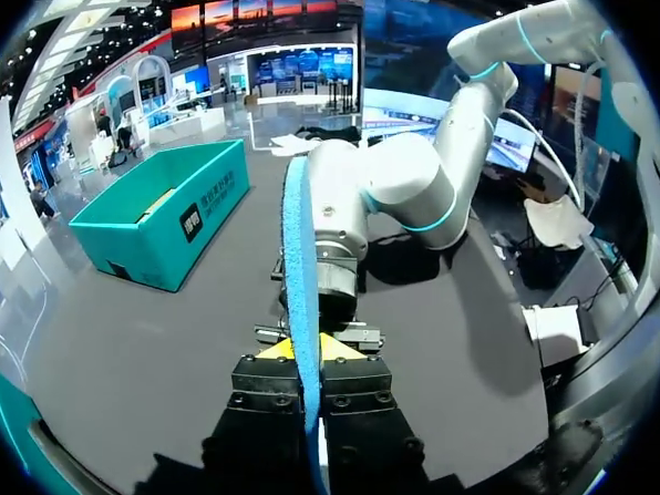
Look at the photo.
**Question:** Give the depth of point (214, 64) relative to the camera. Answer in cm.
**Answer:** Estimated at 421.4 cm.

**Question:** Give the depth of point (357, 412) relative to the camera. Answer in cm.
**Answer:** Estimated at 6.5 cm.

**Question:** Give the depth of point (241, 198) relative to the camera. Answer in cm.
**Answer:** Estimated at 55.4 cm.

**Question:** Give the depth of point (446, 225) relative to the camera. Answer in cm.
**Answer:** Estimated at 28.8 cm.

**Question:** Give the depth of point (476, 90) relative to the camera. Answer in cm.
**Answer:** Estimated at 29.3 cm.

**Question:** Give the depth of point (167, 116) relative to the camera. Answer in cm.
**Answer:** Estimated at 362.2 cm.

